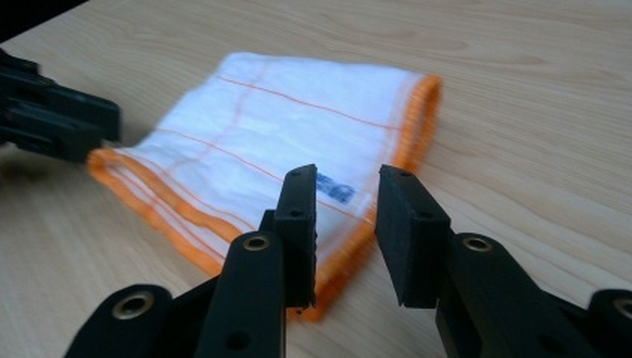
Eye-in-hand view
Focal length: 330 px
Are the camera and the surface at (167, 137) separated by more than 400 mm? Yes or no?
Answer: No
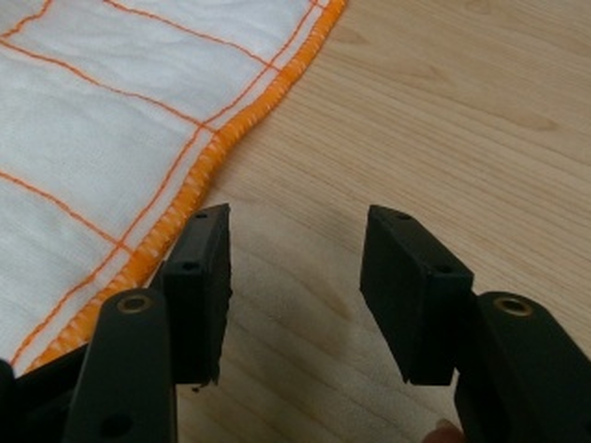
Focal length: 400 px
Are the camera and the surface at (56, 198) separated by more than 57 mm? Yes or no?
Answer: Yes
